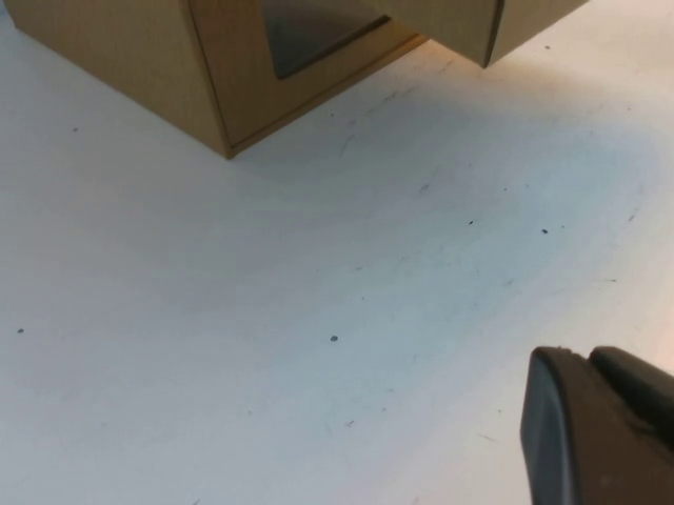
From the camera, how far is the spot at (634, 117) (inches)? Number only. 13.8
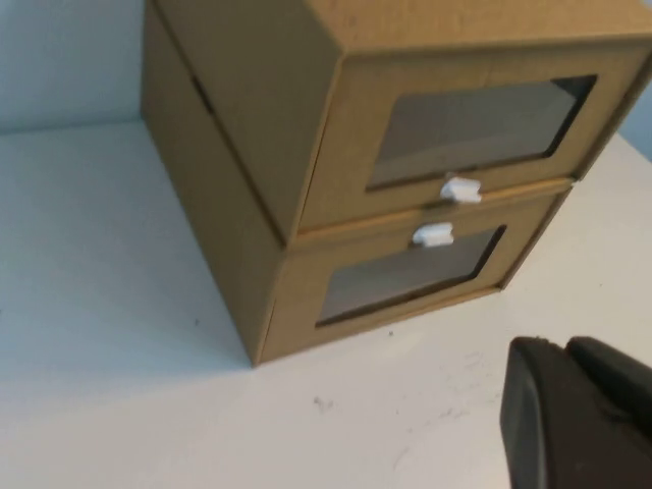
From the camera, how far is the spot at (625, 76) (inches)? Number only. 13.9
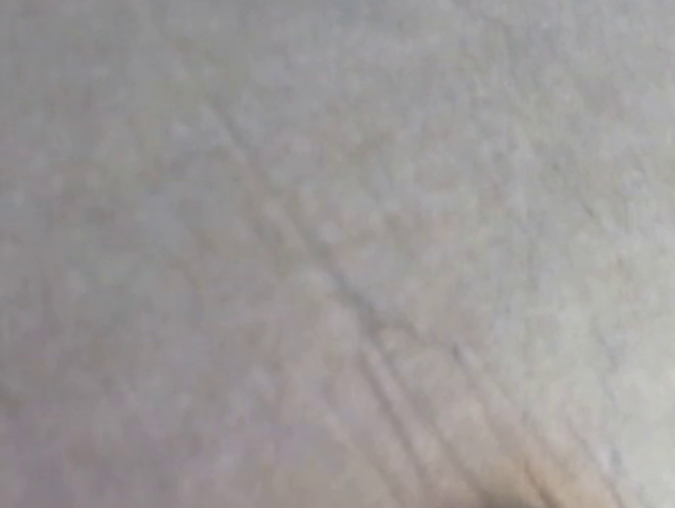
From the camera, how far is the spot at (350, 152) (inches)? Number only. 5.3
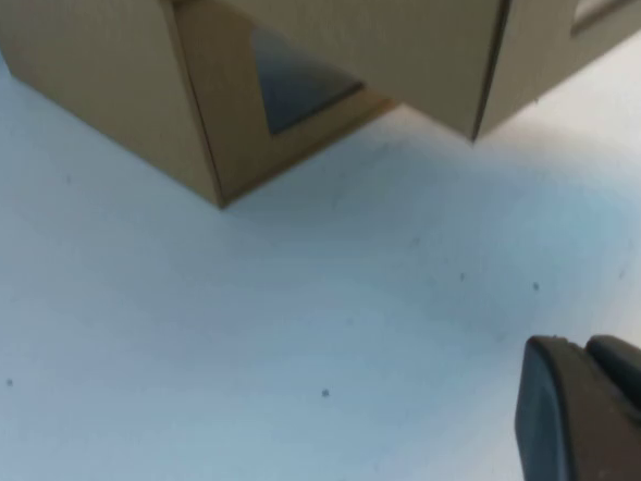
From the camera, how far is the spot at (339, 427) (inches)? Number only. 10.2
